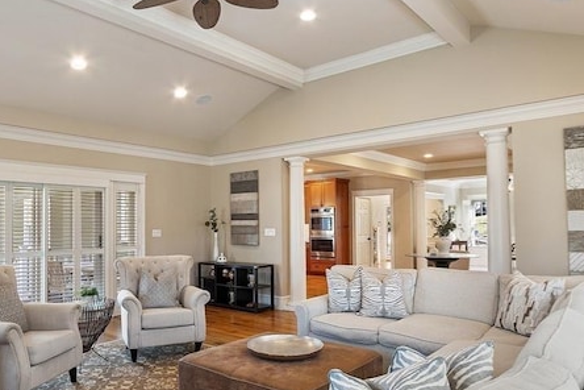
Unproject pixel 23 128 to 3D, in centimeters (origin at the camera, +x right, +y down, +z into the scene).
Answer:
(-334, -83, 526)

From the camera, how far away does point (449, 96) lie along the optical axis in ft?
17.2

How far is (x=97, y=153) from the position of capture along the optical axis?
610 cm

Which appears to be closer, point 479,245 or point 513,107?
point 513,107

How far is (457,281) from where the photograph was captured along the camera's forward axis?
156 inches

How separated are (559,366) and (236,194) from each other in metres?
6.27

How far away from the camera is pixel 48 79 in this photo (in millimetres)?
4911

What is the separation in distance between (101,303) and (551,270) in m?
4.36

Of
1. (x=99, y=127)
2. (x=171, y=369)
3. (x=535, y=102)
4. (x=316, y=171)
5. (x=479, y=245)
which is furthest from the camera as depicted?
(x=479, y=245)

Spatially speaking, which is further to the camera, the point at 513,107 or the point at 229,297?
the point at 229,297

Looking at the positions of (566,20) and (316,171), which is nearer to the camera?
(566,20)

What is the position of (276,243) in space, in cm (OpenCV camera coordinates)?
(-25, 74, 674)

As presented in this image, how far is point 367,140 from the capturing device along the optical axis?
5.88 metres

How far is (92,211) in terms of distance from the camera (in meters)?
5.98

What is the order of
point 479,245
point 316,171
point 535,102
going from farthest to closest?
point 479,245
point 316,171
point 535,102

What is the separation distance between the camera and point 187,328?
4176 millimetres

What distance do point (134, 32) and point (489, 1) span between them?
334 centimetres

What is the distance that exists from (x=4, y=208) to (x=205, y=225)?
316 centimetres

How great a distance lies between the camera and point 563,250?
458 cm

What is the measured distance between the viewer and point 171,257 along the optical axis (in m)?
4.78

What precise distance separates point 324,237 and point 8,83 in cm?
766

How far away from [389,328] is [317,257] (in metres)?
7.54

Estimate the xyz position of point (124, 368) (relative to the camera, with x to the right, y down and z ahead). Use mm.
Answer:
(-1516, 1561, 3775)
